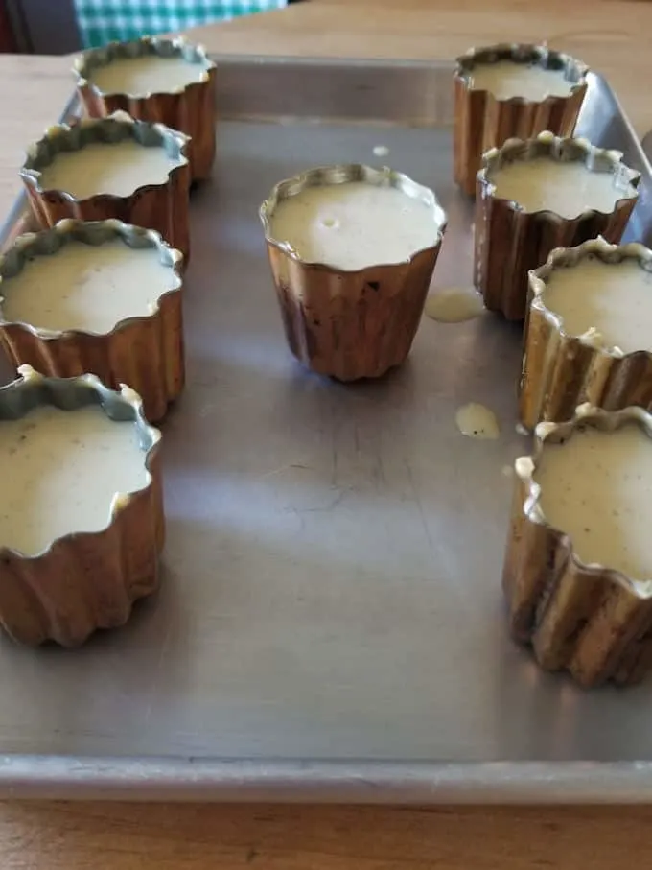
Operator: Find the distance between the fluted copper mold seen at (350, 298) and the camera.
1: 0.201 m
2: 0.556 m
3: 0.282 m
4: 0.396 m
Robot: 4
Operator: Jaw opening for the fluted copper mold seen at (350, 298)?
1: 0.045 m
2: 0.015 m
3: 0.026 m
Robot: 1
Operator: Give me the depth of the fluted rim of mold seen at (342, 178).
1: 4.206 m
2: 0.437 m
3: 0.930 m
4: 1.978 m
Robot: 2
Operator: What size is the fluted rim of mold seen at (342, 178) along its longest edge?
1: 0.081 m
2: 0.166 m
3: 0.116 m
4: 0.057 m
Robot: 4
